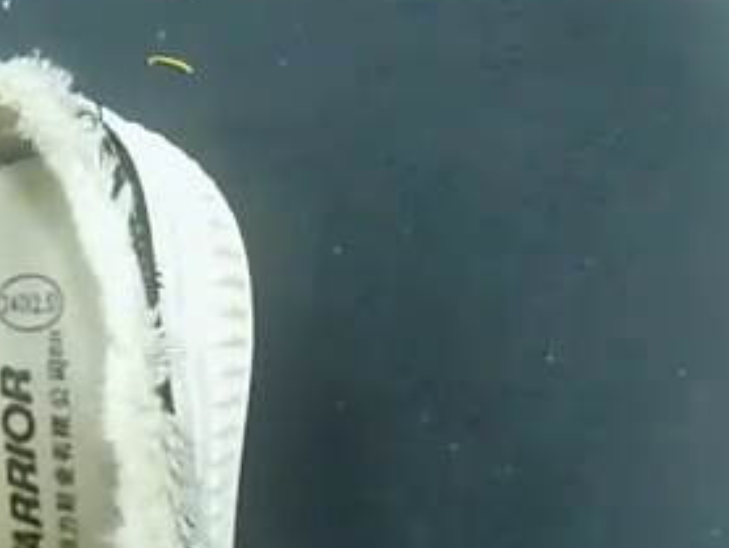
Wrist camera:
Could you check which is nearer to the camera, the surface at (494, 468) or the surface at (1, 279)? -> The surface at (1, 279).
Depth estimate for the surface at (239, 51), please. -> 12.7 cm.
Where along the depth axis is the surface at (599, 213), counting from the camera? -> 12.4 cm.
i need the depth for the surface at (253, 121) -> 12.4 cm.
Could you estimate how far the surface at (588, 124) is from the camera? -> 12.6 cm.
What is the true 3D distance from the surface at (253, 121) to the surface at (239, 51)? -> 2.0 cm.
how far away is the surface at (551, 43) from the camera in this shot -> 12.9 cm.
